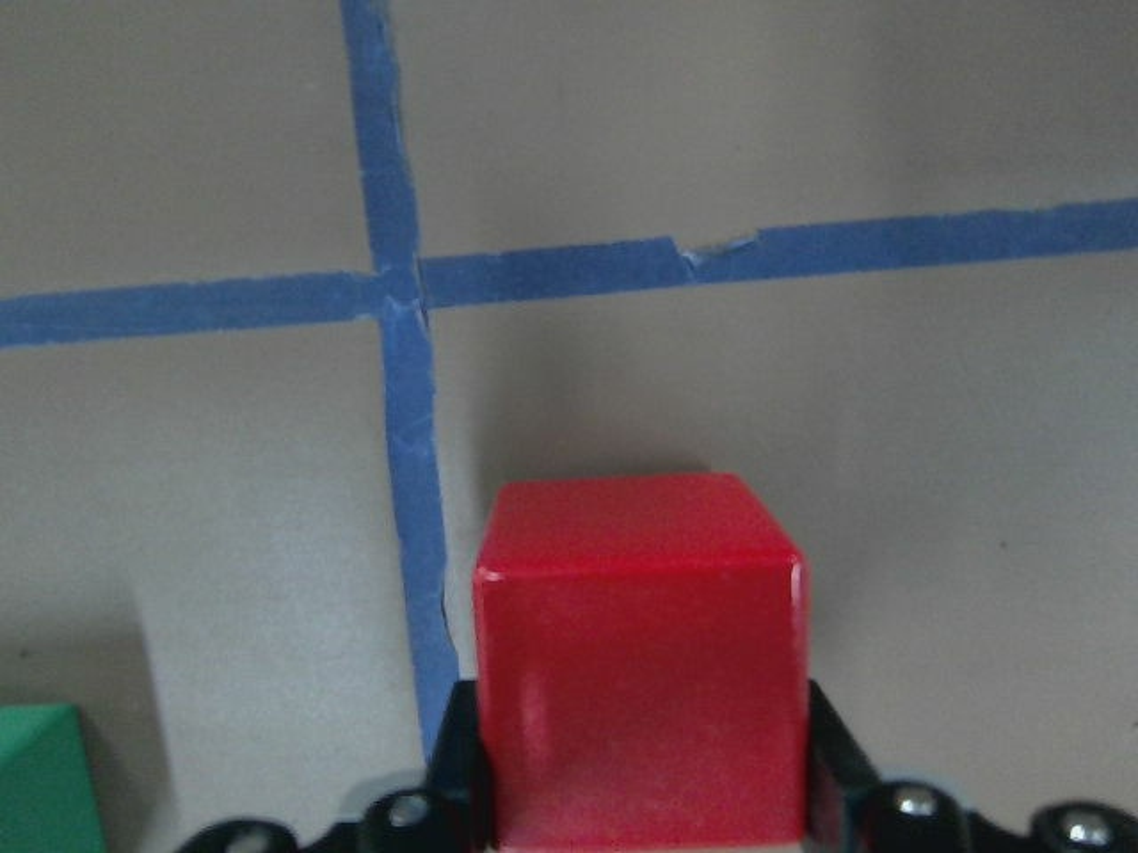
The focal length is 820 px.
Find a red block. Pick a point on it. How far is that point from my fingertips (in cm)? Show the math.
Where the fingertips would meet: at (635, 729), depth ≈ 16.0 cm
Red block: at (642, 599), depth ≈ 12.0 cm
Ahead = object depth - fingertip depth = 12.0 - 16.0 = -4.0 cm
Right of the fingertips ≈ -0.2 cm
Down from the fingertips ≈ -3.4 cm
Straight-line distance = sqrt(ahead^2 + right^2 + down^2) = sqrt((-4.0)^2 + (-0.2)^2 + (-3.4)^2) = 5.3 cm
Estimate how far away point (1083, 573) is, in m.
0.175
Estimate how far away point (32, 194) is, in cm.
15.8
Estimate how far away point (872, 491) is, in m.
0.171
